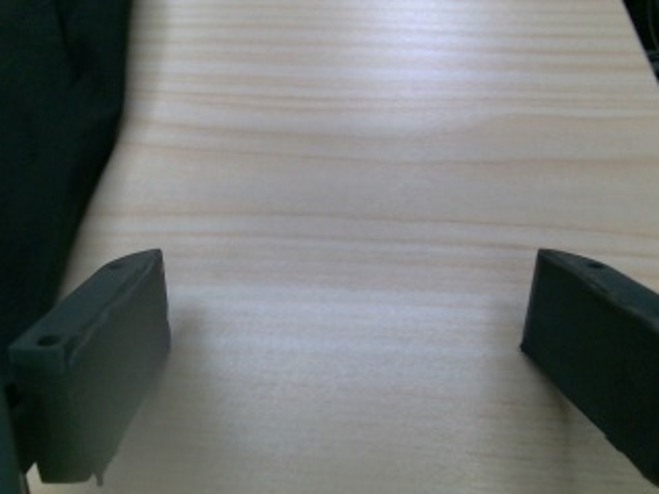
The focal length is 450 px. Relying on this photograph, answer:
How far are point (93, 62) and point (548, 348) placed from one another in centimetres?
18.1

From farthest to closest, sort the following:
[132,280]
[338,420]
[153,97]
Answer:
[153,97] > [338,420] > [132,280]

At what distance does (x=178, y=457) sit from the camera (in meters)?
0.111

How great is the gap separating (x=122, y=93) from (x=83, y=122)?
18 mm

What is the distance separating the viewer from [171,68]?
17.3 cm

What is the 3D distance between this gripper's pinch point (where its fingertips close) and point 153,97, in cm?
10.8

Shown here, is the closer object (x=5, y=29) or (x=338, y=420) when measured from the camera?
(x=338, y=420)

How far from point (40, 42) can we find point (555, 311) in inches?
8.39

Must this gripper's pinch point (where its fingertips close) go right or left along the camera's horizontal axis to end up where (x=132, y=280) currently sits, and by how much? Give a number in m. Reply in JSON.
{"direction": "left", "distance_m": 0.039}

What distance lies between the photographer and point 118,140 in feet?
0.514

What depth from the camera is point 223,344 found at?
125mm

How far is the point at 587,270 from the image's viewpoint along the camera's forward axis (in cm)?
8.5

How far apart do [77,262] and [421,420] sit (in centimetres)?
11.1

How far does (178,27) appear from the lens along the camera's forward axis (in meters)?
0.184

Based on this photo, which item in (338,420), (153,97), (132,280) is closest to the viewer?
(132,280)

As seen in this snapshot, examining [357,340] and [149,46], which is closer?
[357,340]

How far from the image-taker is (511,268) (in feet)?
0.454

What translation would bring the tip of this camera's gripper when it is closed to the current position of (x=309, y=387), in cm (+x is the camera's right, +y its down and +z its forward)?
(-0.8, 3.2, 0.7)

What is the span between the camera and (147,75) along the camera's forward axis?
0.561 feet

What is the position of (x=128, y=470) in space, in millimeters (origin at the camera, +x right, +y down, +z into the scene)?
(-51, 56, 110)

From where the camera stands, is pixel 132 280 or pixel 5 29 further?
pixel 5 29

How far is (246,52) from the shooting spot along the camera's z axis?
0.583 feet

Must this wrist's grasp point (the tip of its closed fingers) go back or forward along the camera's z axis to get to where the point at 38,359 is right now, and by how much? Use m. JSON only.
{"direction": "back", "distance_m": 0.053}

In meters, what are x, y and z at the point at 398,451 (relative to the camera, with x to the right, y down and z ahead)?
(0.017, 0.052, 0.114)

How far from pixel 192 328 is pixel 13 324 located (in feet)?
0.182

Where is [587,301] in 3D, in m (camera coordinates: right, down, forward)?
(0.046, 0.010, 0.082)
